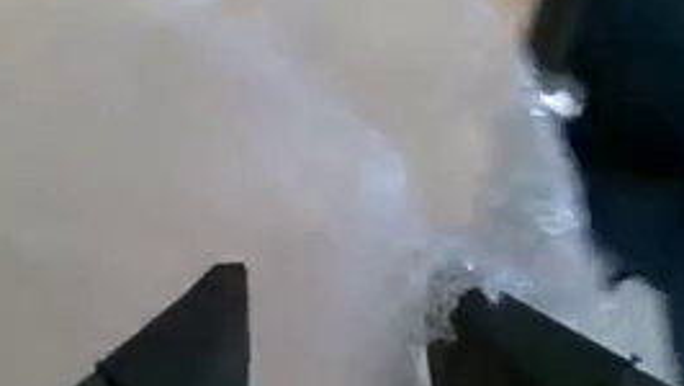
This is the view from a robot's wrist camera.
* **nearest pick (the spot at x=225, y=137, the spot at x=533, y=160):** The spot at x=225, y=137
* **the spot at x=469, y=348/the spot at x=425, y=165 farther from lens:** The spot at x=425, y=165
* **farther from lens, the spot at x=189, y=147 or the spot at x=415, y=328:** The spot at x=415, y=328
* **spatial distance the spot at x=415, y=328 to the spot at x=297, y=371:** 5.4 centimetres
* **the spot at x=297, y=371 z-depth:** 31.1 centimetres
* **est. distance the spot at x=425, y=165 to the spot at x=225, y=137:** 8.7 centimetres
